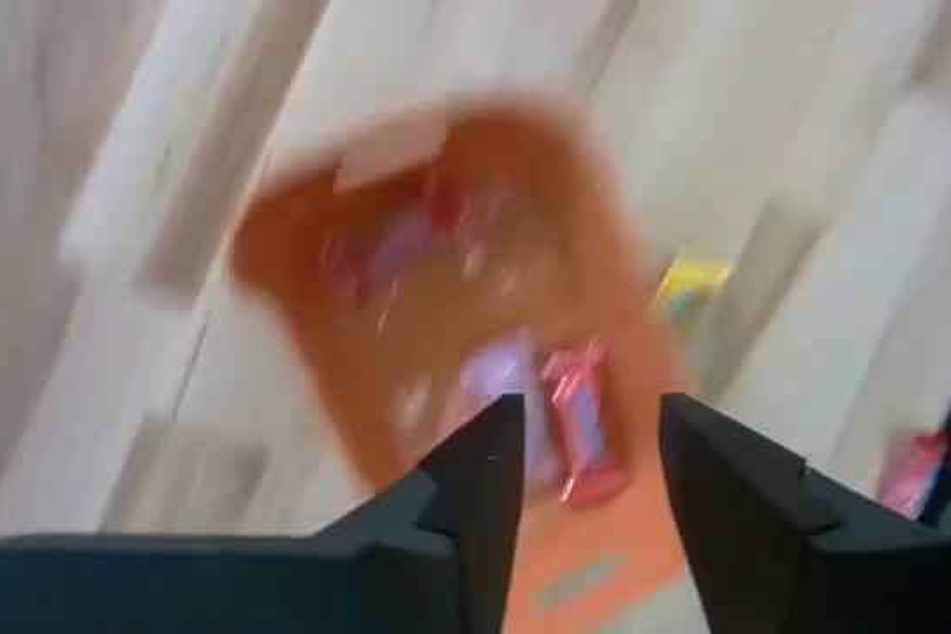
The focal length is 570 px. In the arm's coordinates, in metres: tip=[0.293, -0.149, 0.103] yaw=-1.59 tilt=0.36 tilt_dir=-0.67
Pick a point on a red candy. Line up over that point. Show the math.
Red candy: at (576, 420)
Going straight down, the gripper lands at: (508, 350)
Gap right in the picture: about 0.029 m
Gap up in the picture: about -0.029 m
Picture right, in the arm's axes = (cos(yaw), sin(yaw)) = (cos(-1.59), sin(-1.59)) = (-0.019, -1.000)
Picture up, in the arm's axes = (-sin(yaw), cos(yaw)) = (1.000, -0.019)
Move = gap right * picture right + gap up * picture up = 0.029 * (-0.019, -1.000) + (-0.029) * (1.000, -0.019) = (-0.030, -0.028) m
Target = tip + move = (0.293, -0.149) + (-0.030, -0.028) = (0.263, -0.177) m
Distance to move = sqrt((-0.030)^2 + (-0.028)^2) = 0.041 m
Lined up before moving (within 0.02 m)? 0.041 >= 0.02, so no
